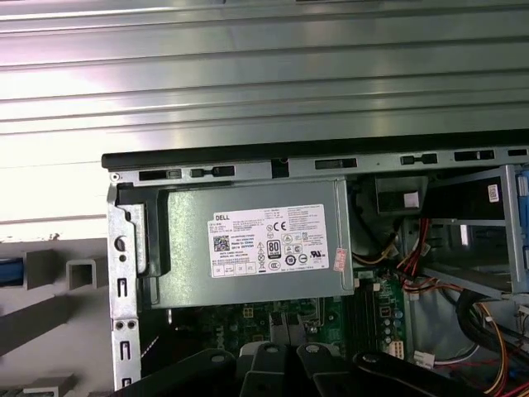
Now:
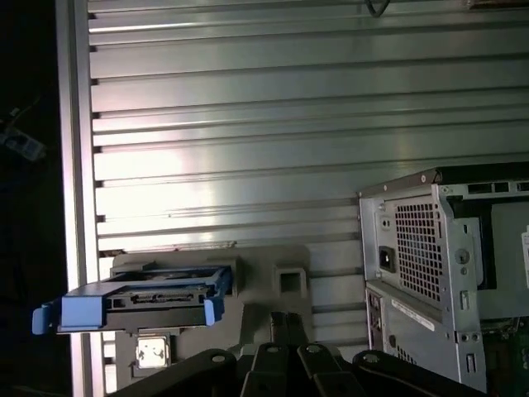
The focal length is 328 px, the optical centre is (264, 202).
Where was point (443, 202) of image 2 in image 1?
[111, 189]
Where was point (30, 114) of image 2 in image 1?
out of view
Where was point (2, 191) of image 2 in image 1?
out of view
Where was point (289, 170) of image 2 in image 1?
hidden
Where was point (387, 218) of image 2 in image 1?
hidden
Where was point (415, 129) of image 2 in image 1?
[236, 121]
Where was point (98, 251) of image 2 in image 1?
out of view
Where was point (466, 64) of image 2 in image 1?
[291, 55]
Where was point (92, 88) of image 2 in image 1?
out of view
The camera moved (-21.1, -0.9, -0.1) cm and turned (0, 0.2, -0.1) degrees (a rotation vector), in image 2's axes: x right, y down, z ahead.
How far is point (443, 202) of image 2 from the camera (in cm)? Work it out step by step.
Same point in image 1: (111, 189)
Lens distortion: small
With the camera's turn undone = (111, 189) rotated by (0, -0.2, 0.1) degrees = (110, 189)
Shift in x = 110 - 443 = -333 px
Pixels from centre = 110 - 264 = -154 px
Depth = (focal length · move right - pixels from centre · move ahead) / shift = (328 · (-21.1) - (-154) · (-0.1)) / (-333) = (-6920.8 - 15.4) / (-333) = -6936.2 / (-333) = 20.8 cm
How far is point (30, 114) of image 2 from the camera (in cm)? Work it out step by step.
Same point in image 1: out of view, so can't triangulate
Depth by eye ≈ 120.0 cm
